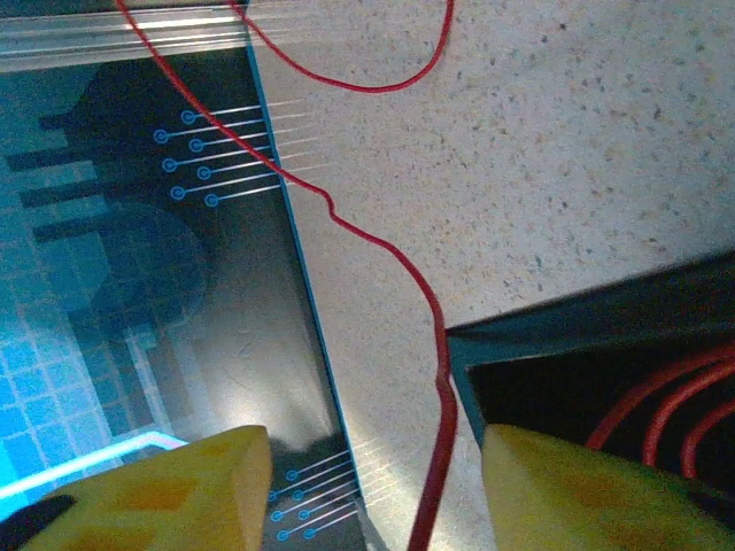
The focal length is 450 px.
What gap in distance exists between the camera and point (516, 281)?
20.7 cm

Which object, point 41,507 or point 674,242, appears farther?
point 674,242

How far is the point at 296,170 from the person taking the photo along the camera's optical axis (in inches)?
19.93

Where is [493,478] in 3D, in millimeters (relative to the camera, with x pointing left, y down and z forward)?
(-24, 38, 87)

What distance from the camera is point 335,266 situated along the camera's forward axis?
1.533 ft

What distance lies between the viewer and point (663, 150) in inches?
5.09

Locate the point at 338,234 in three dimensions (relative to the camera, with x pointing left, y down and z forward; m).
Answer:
(0.030, -0.044, 0.432)

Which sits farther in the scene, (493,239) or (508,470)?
(493,239)

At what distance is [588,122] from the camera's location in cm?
14.9

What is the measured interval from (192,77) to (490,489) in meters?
0.631

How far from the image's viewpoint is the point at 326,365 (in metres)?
0.690

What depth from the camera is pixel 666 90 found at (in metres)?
0.124

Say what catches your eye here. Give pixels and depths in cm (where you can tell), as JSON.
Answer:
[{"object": "black tray", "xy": [540, 380]}, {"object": "pale speckled counter", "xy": [574, 138], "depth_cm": 15.6}]

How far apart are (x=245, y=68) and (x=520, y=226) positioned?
0.539 metres

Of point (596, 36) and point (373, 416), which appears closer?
point (596, 36)

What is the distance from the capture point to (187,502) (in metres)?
0.063

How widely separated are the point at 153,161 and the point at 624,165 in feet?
1.875

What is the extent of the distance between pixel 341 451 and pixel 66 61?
2.123 ft
